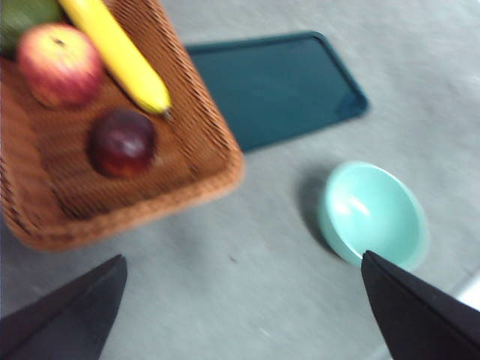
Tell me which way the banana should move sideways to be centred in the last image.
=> right
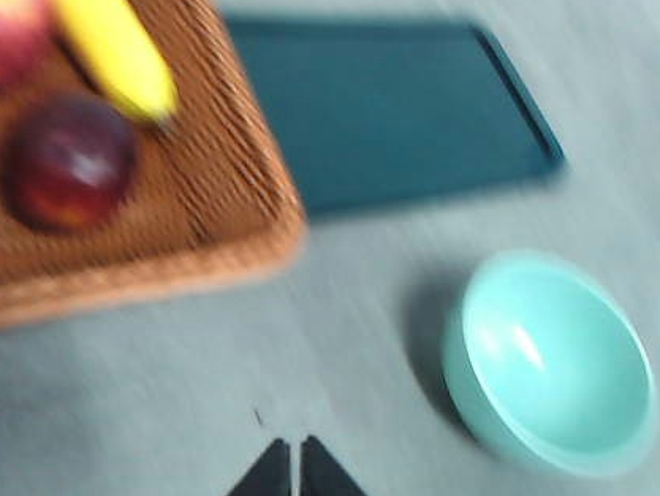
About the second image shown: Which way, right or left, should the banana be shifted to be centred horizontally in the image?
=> right
